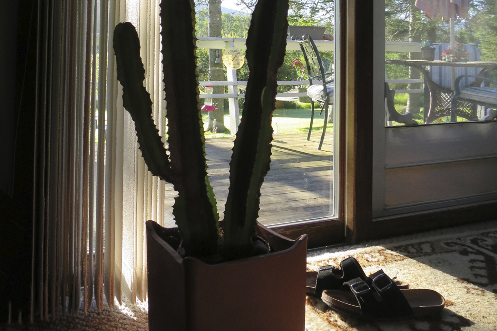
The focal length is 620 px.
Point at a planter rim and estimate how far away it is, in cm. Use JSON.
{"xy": [193, 258], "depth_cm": 106.5}
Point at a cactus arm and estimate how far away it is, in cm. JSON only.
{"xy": [138, 99], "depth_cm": 115.1}
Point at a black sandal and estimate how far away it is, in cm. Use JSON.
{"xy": [381, 300], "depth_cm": 136.5}
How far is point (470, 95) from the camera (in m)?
2.006
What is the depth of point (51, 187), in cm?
134.0
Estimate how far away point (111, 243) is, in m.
1.406
